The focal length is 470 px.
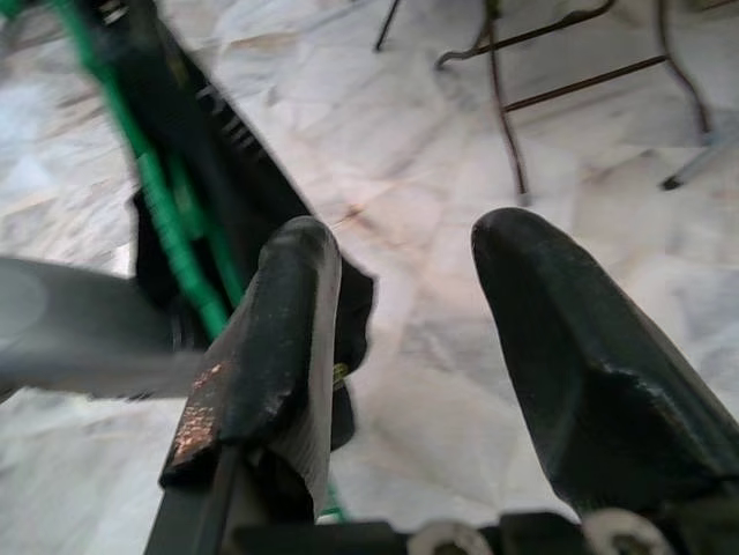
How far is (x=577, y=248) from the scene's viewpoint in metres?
0.074

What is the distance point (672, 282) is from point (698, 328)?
88 mm

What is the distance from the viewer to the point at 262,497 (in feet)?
0.235

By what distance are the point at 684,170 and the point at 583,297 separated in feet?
3.390

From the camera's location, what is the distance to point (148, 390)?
0.314 metres

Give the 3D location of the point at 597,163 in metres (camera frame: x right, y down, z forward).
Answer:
(0.456, -0.227, 0.945)

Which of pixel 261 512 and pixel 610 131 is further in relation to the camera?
pixel 610 131

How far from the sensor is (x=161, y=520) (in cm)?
6.3

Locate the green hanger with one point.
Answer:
[173, 232]

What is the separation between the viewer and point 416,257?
932 millimetres

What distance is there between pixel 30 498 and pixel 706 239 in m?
1.344

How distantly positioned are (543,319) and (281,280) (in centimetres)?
4.0

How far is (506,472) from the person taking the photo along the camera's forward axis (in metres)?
0.770

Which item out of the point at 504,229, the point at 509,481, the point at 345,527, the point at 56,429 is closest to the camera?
the point at 345,527

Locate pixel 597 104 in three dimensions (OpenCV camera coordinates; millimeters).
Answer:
(486, -370, 1006)

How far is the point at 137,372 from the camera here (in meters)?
0.295

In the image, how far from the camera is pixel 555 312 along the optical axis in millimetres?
67

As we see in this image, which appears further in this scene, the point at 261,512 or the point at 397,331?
the point at 397,331
